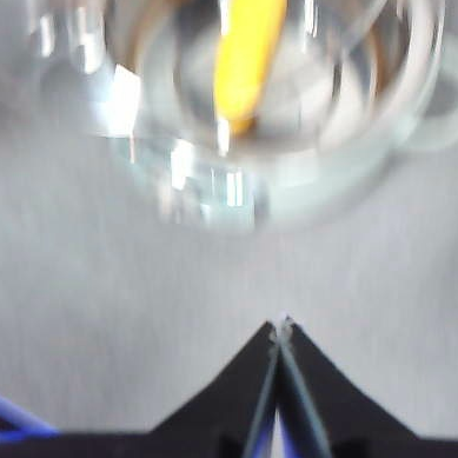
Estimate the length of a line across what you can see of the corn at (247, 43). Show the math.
Actual span ≈ 4.4 cm
Edges: (219, 38), (275, 49)
Apparent span = √((275 − 219)² + (49 − 38)²) = 57 px
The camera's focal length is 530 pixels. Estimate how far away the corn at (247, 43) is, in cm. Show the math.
Distance = focal length × actual span / apparent span = 530 × 4.4 / 57 = 40.9 cm
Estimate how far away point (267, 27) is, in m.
0.398
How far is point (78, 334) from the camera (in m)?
0.419
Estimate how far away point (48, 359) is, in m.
0.414
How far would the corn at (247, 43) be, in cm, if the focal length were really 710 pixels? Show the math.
Distance = focal length × actual span / apparent span = 710 × 4.4 / 57 = 54.8 cm
